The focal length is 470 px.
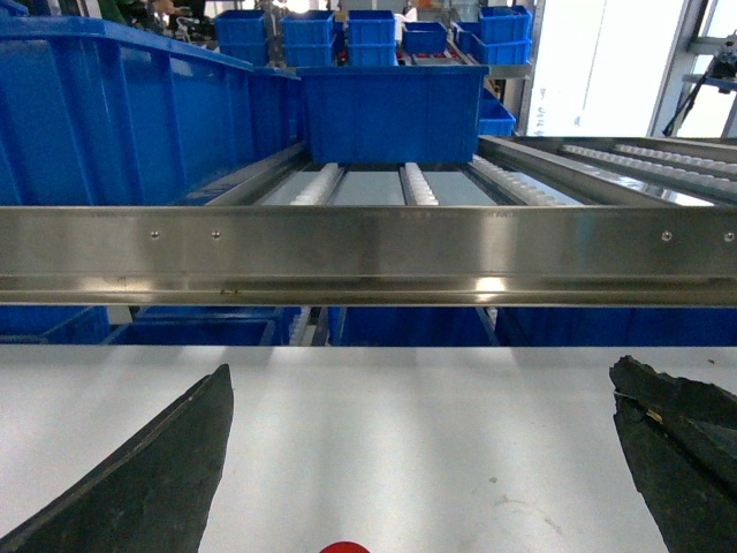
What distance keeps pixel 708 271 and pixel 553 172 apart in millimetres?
371

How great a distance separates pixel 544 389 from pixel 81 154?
47.8 cm

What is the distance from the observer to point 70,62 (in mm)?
373

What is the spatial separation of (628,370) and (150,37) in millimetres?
485

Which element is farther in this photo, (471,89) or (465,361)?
(471,89)

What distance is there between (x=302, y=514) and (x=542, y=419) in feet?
0.756

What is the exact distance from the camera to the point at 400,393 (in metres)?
0.461

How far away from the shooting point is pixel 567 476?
14.80 inches

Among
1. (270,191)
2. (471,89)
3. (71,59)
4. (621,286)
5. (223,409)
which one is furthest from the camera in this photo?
(471,89)

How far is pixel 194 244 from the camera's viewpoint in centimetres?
42.5

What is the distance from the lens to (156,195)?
0.468m

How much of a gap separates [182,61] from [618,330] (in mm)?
773

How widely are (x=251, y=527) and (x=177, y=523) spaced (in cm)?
29.4

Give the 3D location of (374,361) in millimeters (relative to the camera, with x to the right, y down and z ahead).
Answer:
(-3, 79, 502)

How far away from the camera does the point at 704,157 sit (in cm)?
109.1

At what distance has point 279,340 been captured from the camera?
1.070 meters

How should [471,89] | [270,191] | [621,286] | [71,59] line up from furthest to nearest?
[471,89], [270,191], [621,286], [71,59]

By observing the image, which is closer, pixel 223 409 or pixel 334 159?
pixel 223 409

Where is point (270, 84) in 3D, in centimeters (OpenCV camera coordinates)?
(-19.7, -37.4, 85.2)

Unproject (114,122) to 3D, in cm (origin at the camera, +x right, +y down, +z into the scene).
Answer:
(-22.9, -14.4, 40.3)

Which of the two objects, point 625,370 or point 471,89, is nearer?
point 625,370

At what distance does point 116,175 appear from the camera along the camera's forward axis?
0.413 meters

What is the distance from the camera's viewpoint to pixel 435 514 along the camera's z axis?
1.138 feet
